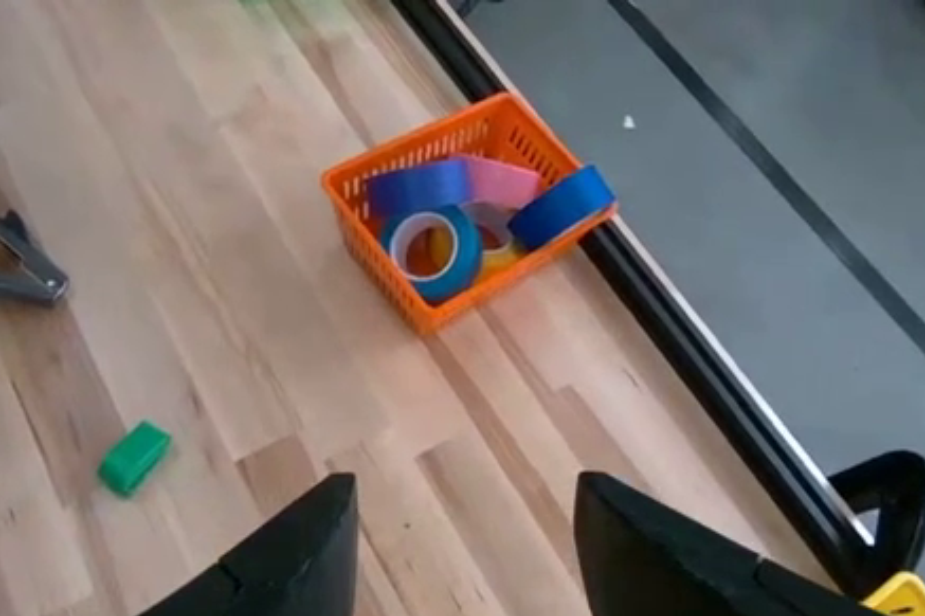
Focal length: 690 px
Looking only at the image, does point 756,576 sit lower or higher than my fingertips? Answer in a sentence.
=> In the image, point 756,576 appears lower than the fingertips.
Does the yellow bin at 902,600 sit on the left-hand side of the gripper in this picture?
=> No.
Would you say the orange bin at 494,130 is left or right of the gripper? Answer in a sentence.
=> Relative to my fingers, the orange bin at 494,130 is on my right.
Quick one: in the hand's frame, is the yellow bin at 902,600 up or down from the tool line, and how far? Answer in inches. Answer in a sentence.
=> The up/down move of the end effector in its own frame that lines it up with the yellow bin at 902,600 is 6.8 inches down.
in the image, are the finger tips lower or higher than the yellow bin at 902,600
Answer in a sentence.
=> The finger tips are higher in the image.
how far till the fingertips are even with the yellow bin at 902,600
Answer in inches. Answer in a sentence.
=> Along the tool axis, the yellow bin at 902,600 sits beyond the tool tip by 7.6 inches.
